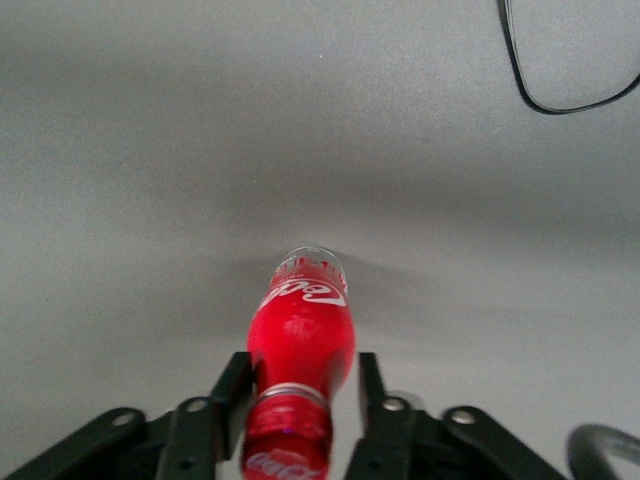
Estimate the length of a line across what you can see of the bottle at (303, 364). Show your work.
Physical span ≈ 4.2 cm
Edge pixels: (252, 362), (350, 366)
Span in pixels = √((350 − 252)² + (366 − 362)²) = 98 px
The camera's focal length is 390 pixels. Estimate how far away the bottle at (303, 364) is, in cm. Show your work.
Depth = focal length × physical span / span in pixels = 390 × 4.2 / 98 = 16.7 cm
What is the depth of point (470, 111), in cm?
26.9
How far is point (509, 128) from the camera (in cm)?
27.1
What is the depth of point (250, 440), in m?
0.12
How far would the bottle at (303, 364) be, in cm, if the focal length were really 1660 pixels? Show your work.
Depth = focal length × physical span / span in pixels = 1660 × 4.2 / 98 = 71.1 cm
